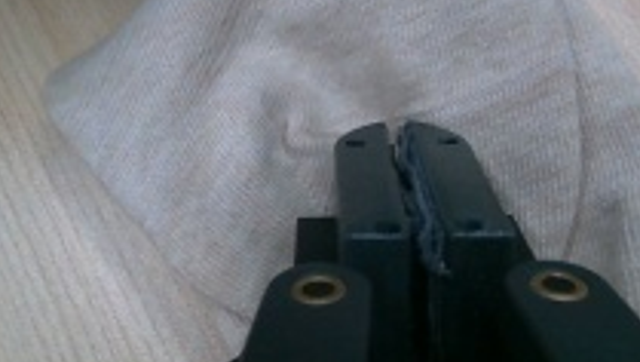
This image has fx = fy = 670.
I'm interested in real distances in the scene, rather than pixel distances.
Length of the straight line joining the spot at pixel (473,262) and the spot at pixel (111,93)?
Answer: 0.060 m
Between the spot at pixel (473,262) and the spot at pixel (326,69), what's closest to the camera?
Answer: The spot at pixel (473,262)
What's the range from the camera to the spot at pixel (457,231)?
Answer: 0.066 m
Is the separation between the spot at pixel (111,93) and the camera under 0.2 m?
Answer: Yes
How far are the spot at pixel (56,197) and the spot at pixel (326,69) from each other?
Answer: 0.063 m
